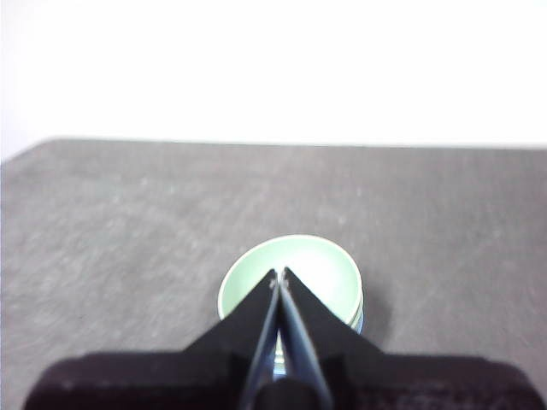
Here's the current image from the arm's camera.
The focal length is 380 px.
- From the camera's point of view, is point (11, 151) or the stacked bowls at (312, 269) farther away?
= point (11, 151)
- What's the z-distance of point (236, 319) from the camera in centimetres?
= 9.3
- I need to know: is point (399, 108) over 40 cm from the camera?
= Yep
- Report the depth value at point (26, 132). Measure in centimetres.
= 100.3
